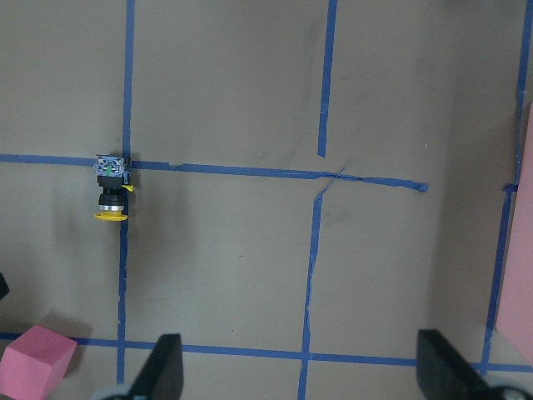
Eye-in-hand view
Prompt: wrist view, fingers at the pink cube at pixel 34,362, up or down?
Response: Down.

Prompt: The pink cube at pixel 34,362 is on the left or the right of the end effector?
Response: Left.

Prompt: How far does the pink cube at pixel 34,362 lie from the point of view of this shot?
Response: About 45.0 centimetres.

